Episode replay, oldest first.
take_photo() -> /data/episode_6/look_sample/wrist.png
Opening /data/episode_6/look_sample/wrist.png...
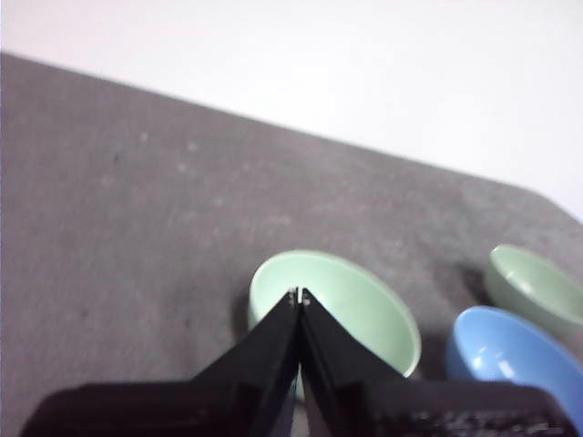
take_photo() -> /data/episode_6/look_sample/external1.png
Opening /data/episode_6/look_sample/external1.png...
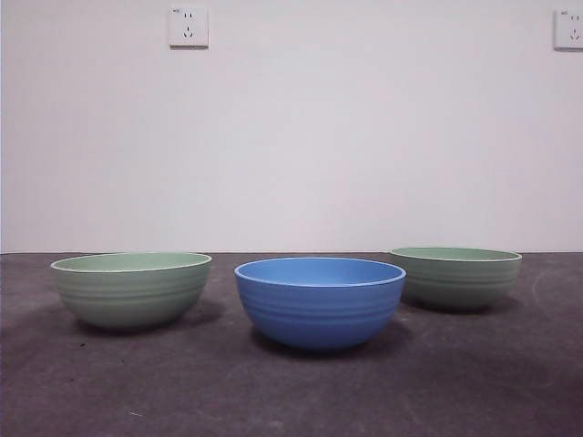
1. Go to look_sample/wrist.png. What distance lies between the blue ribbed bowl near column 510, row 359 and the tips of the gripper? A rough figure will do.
37 cm
